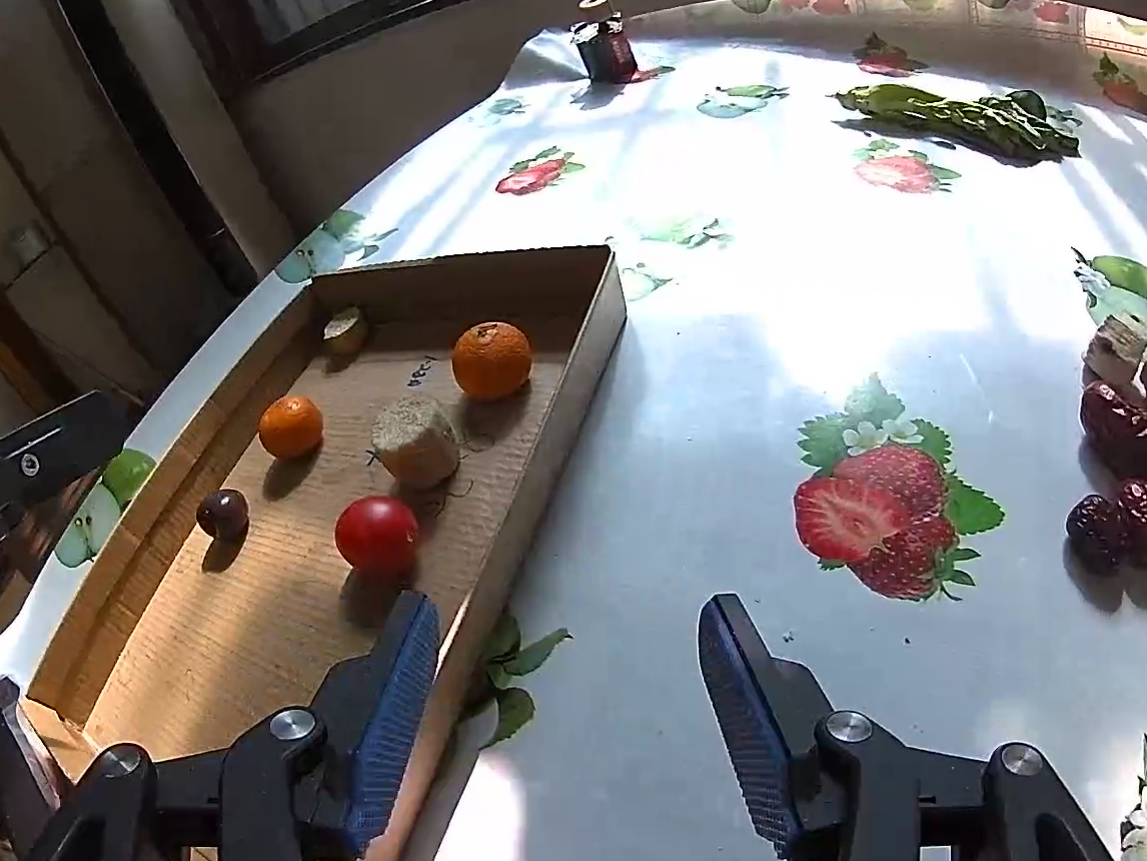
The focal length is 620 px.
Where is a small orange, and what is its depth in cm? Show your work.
Pixel: (493, 352)
Opposite edges: (451, 361), (530, 361)
Span in pixels = 530 - 451 = 79 px
Physical span ≈ 3.4 cm
Depth = focal length · physical span / span in pixels = 620 · 3.4 / 79 = 26.7 cm
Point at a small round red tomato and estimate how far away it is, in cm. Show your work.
Pixel: (376, 529)
Opposite edges: (372, 573), (379, 496)
Span in pixels = √((379 - 372)² + (573 - 496)²) = 77 px
Physical span ≈ 2.8 cm
Depth = focal length · physical span / span in pixels = 620 · 2.8 / 77 = 22.5 cm
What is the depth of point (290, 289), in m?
0.41
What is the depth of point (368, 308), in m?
0.35
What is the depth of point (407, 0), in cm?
131.9
